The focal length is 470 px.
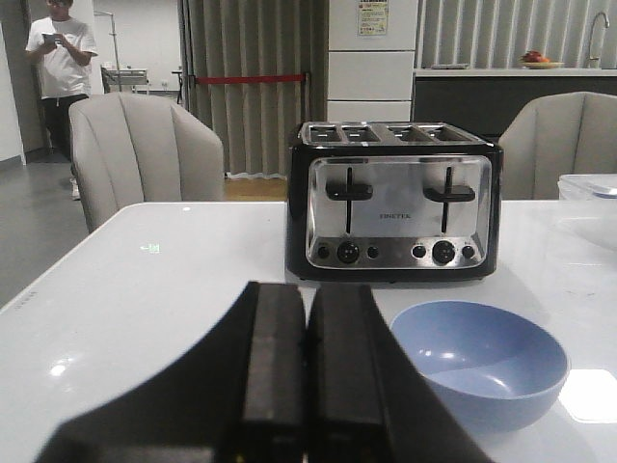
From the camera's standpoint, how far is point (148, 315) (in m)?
0.514

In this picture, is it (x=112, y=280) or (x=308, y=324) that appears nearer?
(x=308, y=324)

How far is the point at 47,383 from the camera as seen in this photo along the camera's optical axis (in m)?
0.407

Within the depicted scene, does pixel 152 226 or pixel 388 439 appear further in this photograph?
pixel 152 226

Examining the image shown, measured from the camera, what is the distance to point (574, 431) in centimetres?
35.8

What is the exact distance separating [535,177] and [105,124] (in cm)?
141.8

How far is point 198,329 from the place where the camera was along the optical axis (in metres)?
0.489

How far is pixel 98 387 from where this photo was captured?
40.4 cm

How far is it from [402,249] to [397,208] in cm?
5.0

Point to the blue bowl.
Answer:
(480, 361)

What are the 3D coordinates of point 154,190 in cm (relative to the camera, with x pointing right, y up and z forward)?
(-50.1, 6.3, 153.8)

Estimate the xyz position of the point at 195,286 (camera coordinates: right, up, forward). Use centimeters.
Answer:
(-14.0, -9.4, 57.9)

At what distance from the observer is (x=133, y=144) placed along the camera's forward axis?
4.885 feet

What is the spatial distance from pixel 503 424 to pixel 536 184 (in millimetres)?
1503

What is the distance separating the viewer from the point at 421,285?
58.2 centimetres

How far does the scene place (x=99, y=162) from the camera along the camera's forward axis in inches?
54.61
